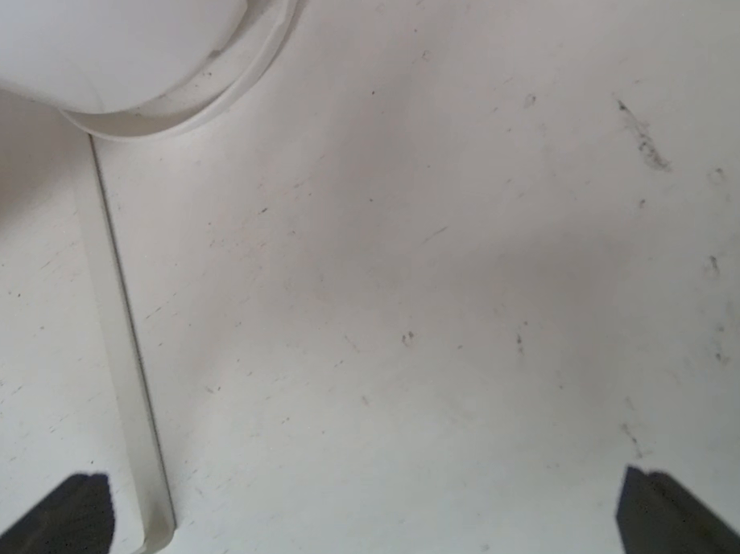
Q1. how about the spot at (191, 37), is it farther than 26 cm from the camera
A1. no

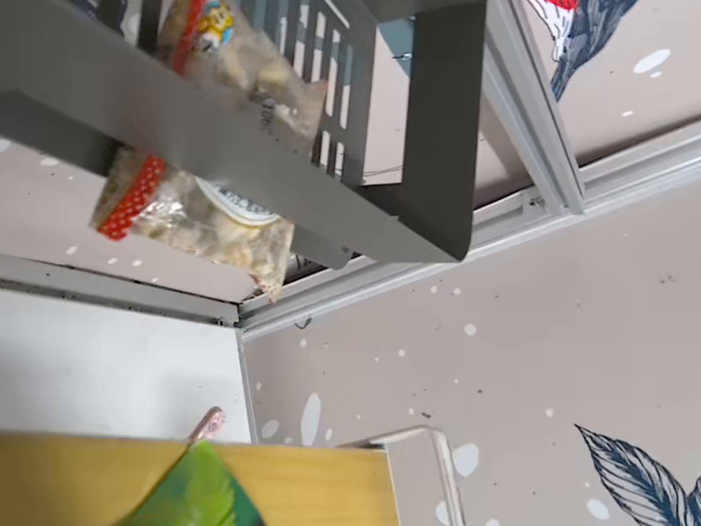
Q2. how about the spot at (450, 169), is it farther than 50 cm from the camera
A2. no

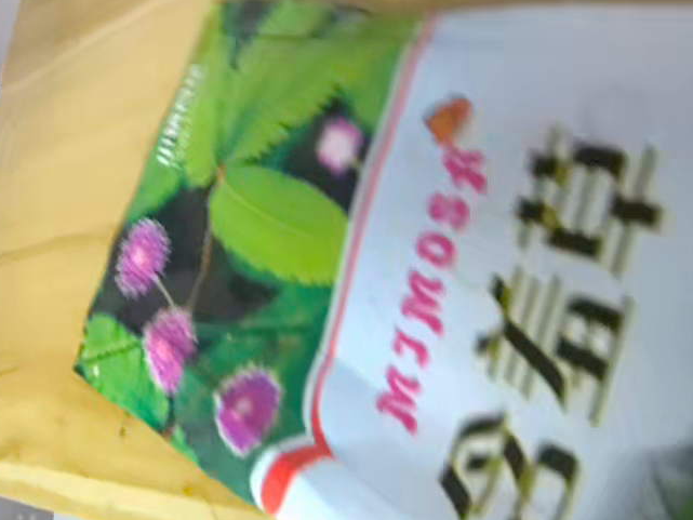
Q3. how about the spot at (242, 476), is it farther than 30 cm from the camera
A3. no

